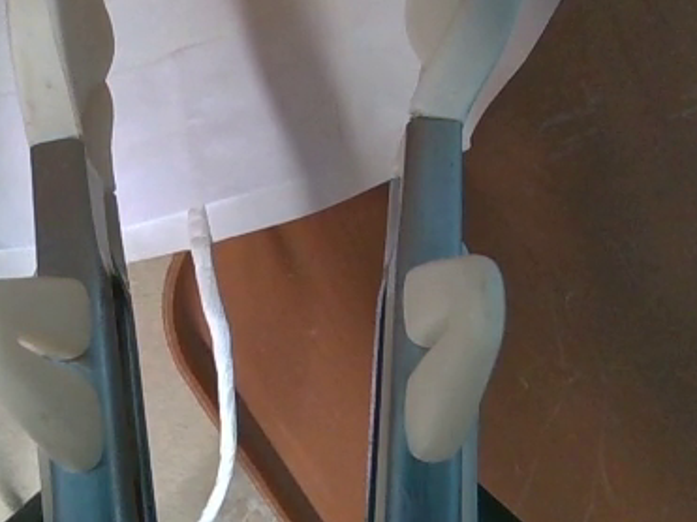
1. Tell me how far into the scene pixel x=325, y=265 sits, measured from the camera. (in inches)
About 8.6 in
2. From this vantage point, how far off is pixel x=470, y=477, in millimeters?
About 77 mm
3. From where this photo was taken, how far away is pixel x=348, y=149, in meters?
About 0.191 m
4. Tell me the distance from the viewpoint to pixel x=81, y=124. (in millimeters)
About 85 mm
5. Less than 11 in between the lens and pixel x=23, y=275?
Yes
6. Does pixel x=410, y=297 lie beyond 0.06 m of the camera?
Yes
